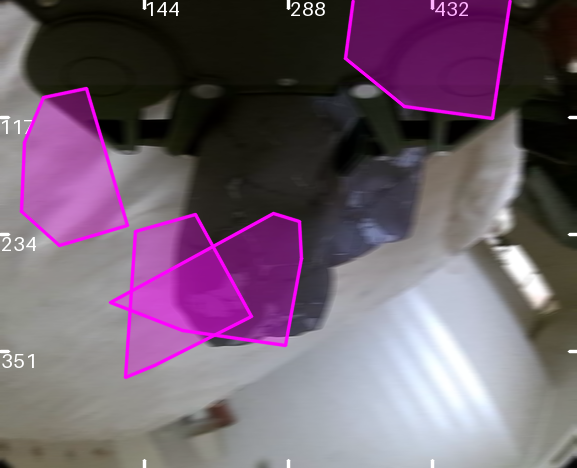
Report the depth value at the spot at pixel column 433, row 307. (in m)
1.49 m or so.
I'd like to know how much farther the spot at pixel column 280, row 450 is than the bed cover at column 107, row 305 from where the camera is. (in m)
0.93 m farther.
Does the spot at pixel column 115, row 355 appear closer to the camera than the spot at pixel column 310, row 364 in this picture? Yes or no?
Yes
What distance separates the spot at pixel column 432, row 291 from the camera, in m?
Depth: 1.56 m.
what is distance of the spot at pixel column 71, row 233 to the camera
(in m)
About 0.23 m from the camera.
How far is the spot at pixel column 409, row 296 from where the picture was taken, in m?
Approximately 1.56 m.
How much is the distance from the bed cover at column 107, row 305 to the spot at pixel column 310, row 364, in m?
Around 1.48 m.
